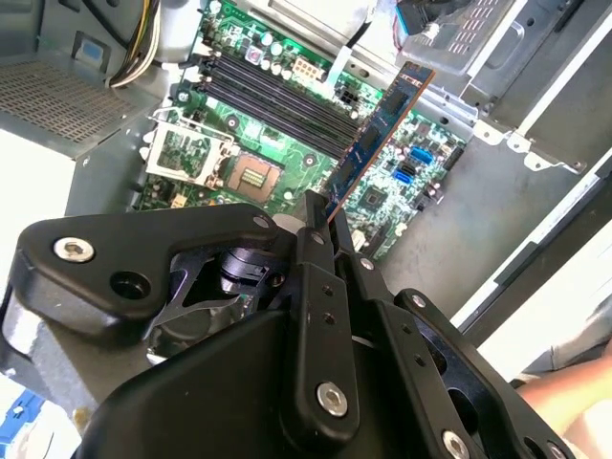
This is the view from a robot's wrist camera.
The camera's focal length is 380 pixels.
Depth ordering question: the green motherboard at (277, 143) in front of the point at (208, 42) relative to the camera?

no

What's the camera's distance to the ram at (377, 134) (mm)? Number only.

142

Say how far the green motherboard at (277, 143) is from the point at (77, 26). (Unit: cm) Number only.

17.8

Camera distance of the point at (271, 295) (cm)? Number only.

11.4

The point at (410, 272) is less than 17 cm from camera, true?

no

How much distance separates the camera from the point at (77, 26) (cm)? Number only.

29.0

